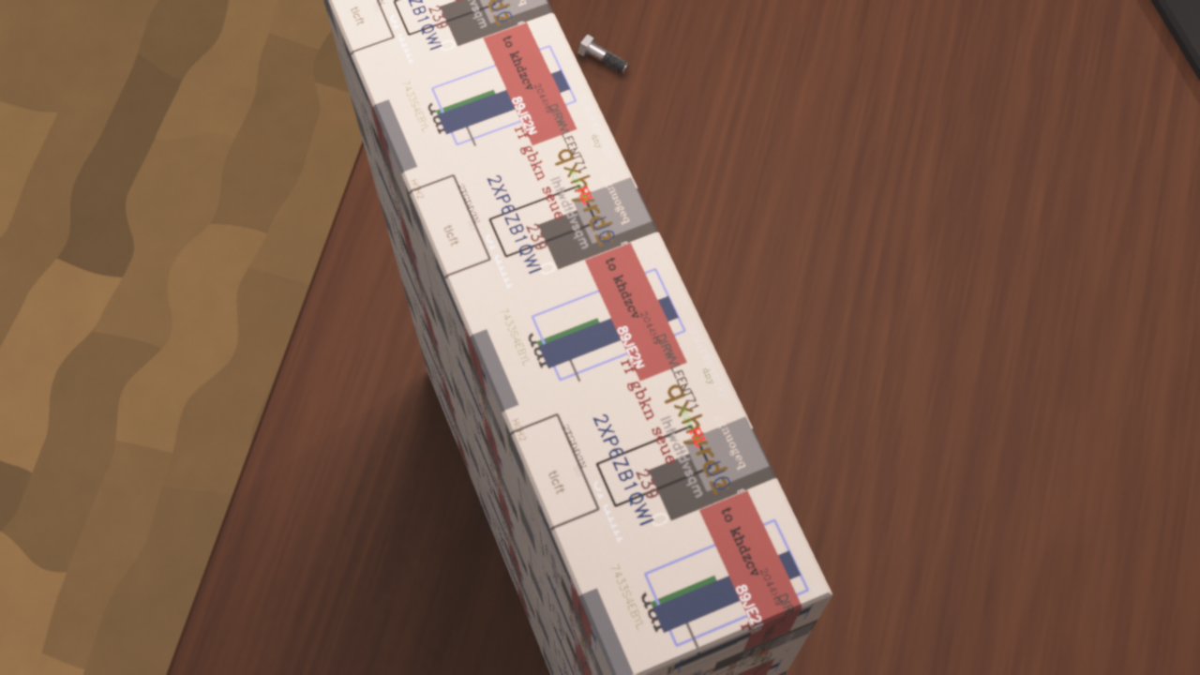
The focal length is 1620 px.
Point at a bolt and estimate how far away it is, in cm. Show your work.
Position in the image: (602, 54)
Endpoints: (580, 42), (627, 70)
Apparent size = √((627 − 580)² + (70 − 42)²) = 55 px
Physical size ≈ 2.5 cm
Depth = focal length × physical size ÷ apparent size = 1620 × 2.5 ÷ 55 = 73.6 cm
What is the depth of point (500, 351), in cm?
37.4
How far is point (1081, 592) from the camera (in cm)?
65.1
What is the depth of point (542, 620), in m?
0.54
